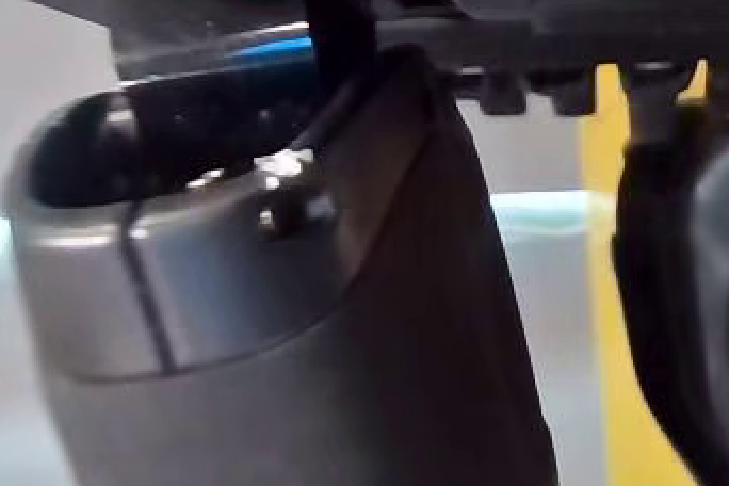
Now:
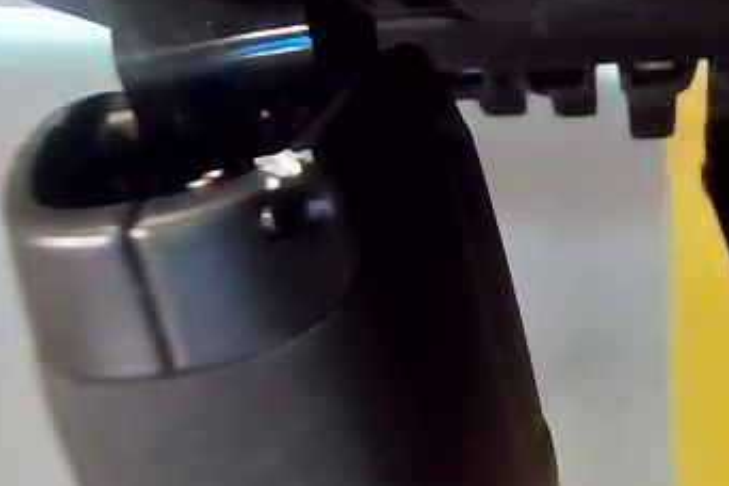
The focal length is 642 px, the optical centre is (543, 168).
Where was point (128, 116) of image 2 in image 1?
on the gripper
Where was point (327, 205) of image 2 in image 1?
on the gripper
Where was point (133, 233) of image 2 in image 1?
on the gripper
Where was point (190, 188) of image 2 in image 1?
on the gripper
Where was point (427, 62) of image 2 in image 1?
on the gripper
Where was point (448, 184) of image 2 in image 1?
on the gripper
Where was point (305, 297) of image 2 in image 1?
on the gripper
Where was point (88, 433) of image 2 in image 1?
on the gripper
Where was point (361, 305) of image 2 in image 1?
on the gripper
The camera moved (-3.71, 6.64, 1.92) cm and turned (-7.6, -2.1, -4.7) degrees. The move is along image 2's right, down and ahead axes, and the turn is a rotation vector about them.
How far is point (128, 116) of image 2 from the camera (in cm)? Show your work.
Same point in image 1: it moves with the camera, so can't triangulate
Depth by eye: about 6.4 cm
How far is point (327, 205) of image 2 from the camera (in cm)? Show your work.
Same point in image 1: it moves with the camera, so can't triangulate
Depth by eye: about 5.3 cm
